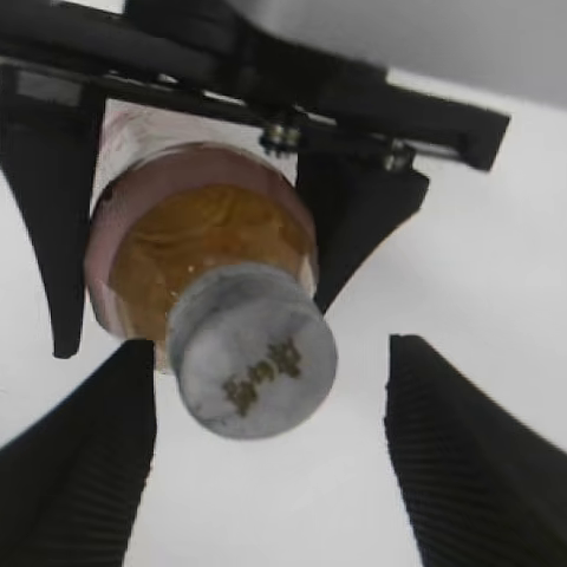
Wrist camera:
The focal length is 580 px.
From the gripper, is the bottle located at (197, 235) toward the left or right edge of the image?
left
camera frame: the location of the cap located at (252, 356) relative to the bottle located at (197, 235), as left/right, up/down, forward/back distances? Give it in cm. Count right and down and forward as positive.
1.3, 2.0, -2.8
